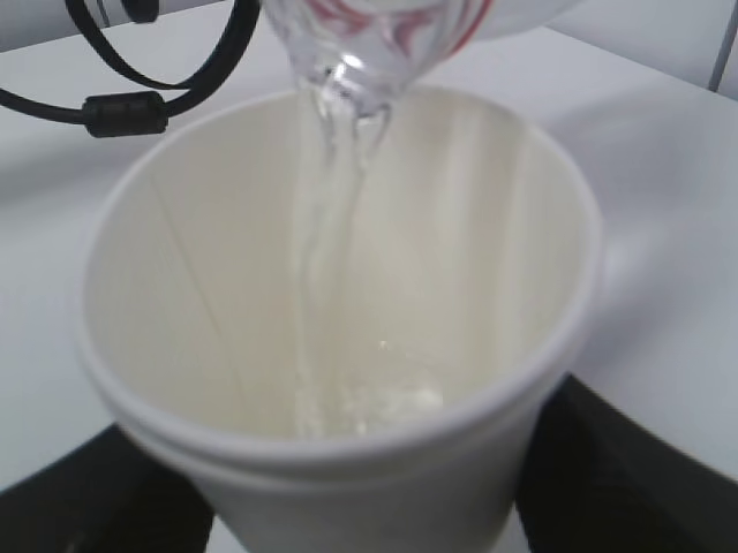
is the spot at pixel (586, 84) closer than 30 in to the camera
Yep.

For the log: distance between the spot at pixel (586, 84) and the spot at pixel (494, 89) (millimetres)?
62 mm.

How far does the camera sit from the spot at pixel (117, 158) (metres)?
0.368 m.

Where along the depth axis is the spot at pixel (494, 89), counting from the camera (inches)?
15.8 in.

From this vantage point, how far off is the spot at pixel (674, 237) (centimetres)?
26.4 cm.

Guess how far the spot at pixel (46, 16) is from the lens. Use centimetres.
55.8 cm.

